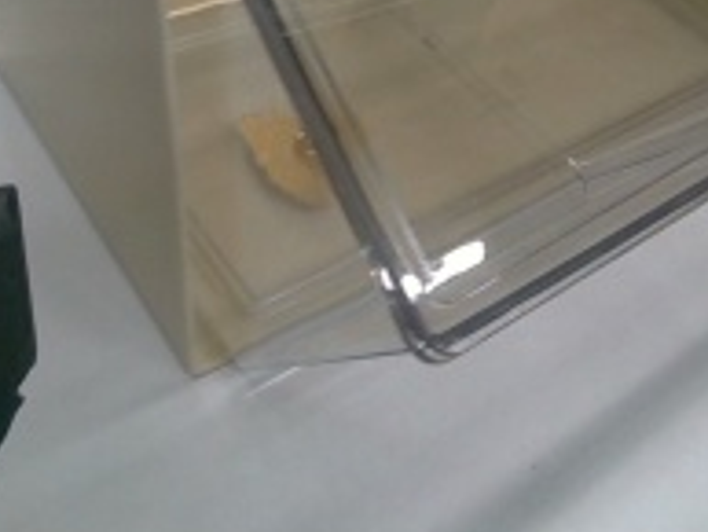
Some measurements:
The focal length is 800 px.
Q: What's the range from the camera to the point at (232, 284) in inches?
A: 8.1 inches
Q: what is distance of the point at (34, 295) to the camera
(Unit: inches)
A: 7.7 inches
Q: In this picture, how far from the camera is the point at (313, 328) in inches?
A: 8.1 inches
